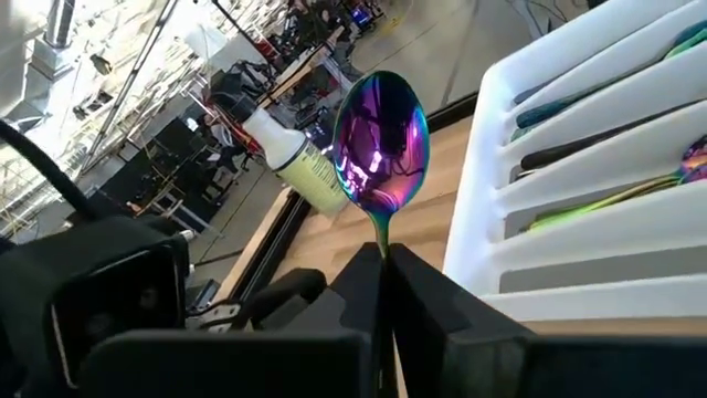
Of point (294, 35) and the rainbow spoon at (380, 144), the more remote from the camera is point (294, 35).
Seen from the camera, point (219, 97) lies at a depth of 47.3 cm.
The distance between the camera and point (305, 30) comes out to 396.6 cm.
Between point (549, 245) and point (452, 122), the one that comes first in depth is point (549, 245).
